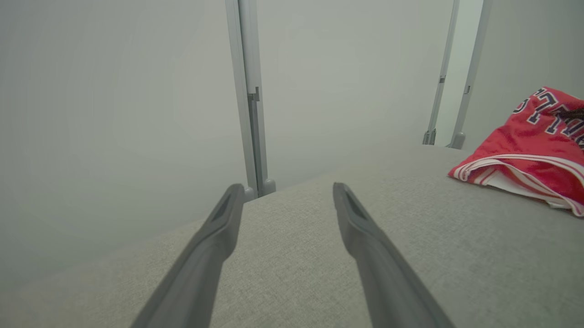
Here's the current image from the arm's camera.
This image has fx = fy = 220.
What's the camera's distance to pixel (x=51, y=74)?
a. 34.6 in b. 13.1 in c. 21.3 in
b. 13.1 in

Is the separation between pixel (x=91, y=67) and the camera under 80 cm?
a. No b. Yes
b. Yes

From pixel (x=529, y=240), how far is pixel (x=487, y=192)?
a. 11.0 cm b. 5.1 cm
a. 11.0 cm

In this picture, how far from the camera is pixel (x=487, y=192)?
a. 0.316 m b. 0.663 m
a. 0.316 m

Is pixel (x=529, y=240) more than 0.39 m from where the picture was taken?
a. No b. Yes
a. No

